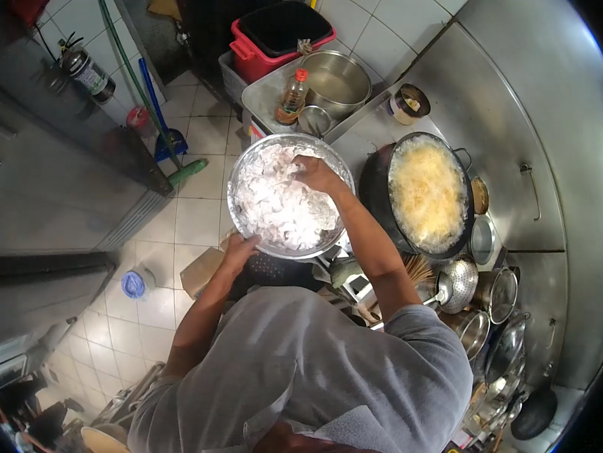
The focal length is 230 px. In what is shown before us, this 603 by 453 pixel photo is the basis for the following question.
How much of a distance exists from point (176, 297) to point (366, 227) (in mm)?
1302

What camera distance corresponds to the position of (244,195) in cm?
60.2

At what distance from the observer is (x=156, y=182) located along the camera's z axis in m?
1.14

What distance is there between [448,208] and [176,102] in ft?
5.52

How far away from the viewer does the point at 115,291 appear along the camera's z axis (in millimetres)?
1139

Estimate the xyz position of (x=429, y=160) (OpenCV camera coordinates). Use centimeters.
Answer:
(45.0, -22.1, 69.6)

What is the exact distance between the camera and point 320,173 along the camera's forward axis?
1.698 feet

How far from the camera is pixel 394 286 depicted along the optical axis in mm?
389

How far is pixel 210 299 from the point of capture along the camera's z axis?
46.8 cm

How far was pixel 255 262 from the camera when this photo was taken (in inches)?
56.33

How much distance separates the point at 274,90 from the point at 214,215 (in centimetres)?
87.5

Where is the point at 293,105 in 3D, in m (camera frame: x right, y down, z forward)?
(-0.023, -0.394, 0.687)

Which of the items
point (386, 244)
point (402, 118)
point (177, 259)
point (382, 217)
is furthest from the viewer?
point (177, 259)

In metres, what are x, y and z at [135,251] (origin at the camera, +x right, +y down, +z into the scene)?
(-1.074, 0.181, 1.226)

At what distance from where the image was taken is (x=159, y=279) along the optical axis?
123.5cm

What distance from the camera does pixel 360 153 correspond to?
0.84m

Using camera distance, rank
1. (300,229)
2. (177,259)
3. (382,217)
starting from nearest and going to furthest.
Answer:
(300,229)
(382,217)
(177,259)

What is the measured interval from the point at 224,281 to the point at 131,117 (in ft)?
4.25

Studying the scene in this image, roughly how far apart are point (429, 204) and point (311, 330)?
59.3 cm

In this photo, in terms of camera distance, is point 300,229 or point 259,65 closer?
point 300,229

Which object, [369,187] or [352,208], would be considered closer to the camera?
[352,208]

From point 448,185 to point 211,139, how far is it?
1384 millimetres

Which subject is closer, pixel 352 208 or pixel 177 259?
pixel 352 208
